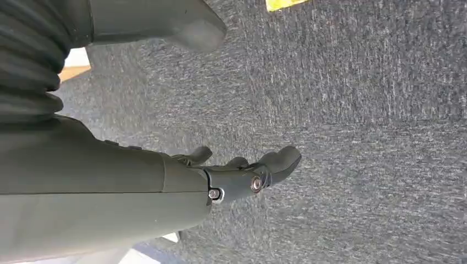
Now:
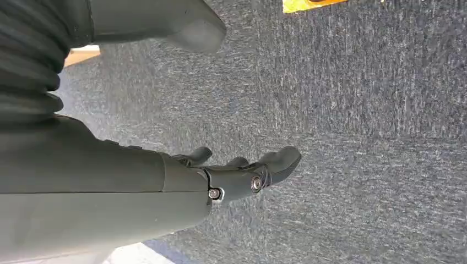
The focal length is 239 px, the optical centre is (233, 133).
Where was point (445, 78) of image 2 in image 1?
[429, 60]
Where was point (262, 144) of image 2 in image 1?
[258, 142]
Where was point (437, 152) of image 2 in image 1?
[429, 133]
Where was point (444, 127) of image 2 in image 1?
[433, 108]
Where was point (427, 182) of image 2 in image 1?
[422, 164]
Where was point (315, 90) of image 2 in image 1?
[305, 84]
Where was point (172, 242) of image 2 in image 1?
[176, 251]
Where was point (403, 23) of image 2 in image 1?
[384, 10]
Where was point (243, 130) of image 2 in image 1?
[238, 130]
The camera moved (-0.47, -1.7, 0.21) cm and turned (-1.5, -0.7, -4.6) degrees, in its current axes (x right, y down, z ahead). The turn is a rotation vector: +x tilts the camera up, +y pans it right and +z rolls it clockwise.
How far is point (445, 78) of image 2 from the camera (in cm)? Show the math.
In image 1: (429, 60)
Lens distortion: small
Corrected for the turn = (429, 60) rotated by (1.5, 0.7, 4.6) degrees = (441, 69)
Shift in y = 69 − 78 = -9 px, too small to triangulate
Depth by eye ≈ 41.7 cm
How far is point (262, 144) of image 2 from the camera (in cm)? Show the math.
In image 1: (258, 142)
Lens distortion: small
Corrected for the turn = (258, 142) rotated by (1.5, 0.7, 4.6) degrees = (260, 138)
Shift in y = 138 − 144 = -6 px, too small to triangulate
Depth by eye ≈ 67.9 cm
